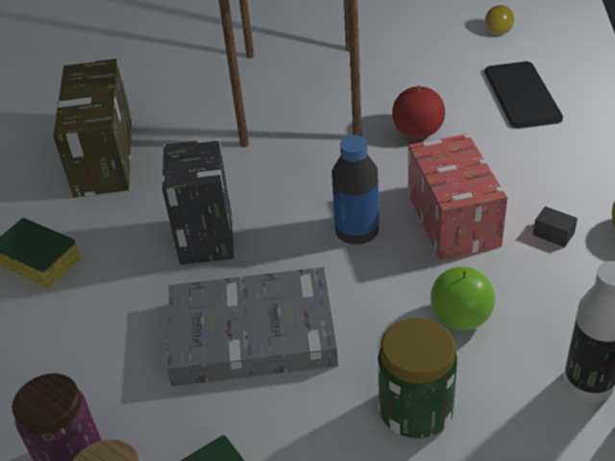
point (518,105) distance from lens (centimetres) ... 119.3
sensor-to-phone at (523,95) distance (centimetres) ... 120.9
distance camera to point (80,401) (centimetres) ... 77.2
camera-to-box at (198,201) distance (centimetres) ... 95.9
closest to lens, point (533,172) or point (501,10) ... point (533,172)
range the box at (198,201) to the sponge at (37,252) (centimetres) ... 20.3
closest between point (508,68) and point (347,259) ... point (347,259)
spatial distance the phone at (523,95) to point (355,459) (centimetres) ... 61.2
